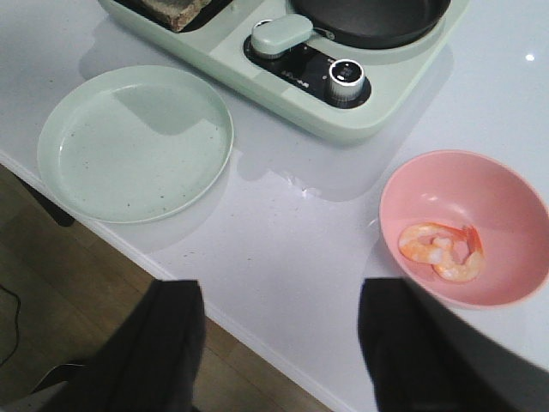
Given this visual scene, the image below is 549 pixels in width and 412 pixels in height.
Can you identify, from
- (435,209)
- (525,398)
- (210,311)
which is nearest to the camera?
(525,398)

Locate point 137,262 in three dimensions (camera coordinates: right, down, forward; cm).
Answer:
(-11.8, 5.8, 37.3)

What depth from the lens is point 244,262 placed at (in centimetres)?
37.4

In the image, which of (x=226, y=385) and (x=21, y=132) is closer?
(x=21, y=132)

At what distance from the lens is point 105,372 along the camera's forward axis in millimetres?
79

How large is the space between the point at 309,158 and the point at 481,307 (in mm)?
203

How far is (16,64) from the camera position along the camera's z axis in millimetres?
482

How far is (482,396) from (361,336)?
0.043m

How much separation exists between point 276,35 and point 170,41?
13.0 centimetres

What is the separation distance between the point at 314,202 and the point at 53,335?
993mm

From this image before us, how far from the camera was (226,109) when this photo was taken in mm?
426

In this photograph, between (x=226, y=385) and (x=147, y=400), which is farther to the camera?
(x=226, y=385)

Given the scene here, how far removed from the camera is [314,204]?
0.403 meters

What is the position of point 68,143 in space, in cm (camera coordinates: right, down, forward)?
(-20.4, -5.2, 42.6)

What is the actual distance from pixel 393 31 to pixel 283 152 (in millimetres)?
157

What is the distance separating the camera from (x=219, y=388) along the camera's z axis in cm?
102.7

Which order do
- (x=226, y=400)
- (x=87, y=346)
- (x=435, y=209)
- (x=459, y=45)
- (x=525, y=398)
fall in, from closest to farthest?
(x=525, y=398), (x=435, y=209), (x=459, y=45), (x=226, y=400), (x=87, y=346)

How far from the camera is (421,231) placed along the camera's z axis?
37.5 centimetres

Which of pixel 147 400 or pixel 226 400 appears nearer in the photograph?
pixel 147 400

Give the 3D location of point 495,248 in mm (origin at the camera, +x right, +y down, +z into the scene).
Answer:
(191, 45, 365)

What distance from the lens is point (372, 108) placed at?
0.383 m

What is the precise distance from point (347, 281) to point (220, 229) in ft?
0.404

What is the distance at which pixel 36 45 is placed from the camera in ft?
1.629
